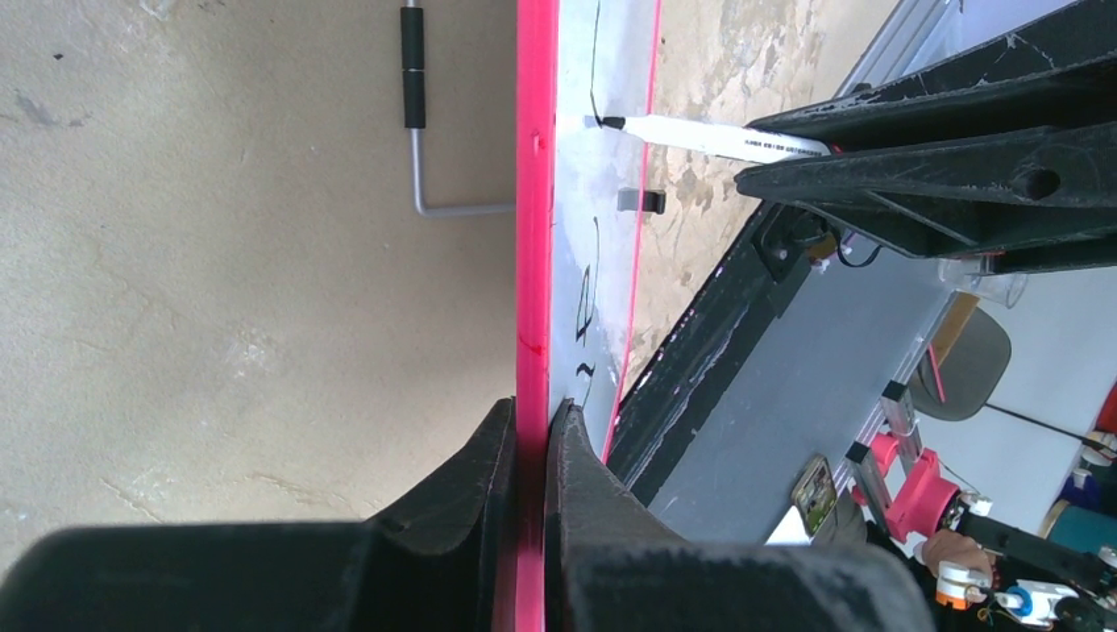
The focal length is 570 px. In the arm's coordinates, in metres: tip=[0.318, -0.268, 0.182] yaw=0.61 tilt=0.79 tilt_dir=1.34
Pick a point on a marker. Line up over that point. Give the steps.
Marker: pixel (738, 144)
Spot straight below the gripper: (338, 273)
Gap right in the image ~ 0.077 m
Gap up in the image ~ 0.066 m
Image right, in the arm's axes = (cos(yaw), sin(yaw)) = (cos(0.61), sin(0.61)) = (0.820, 0.573)
Image up, in the arm's axes = (-sin(yaw), cos(yaw)) = (-0.573, 0.820)
Move = gap right * image right + gap up * image up = 0.077 * (0.820, 0.573) + 0.066 * (-0.573, 0.820) = (0.025, 0.098) m
Goal = tip + move = (0.318, -0.268) + (0.025, 0.098) = (0.343, -0.170) m
Length of the move = sqrt(0.025**2 + 0.098**2) = 0.101 m
Lined up before moving (within 0.02 m)? 0.101 >= 0.02, so no
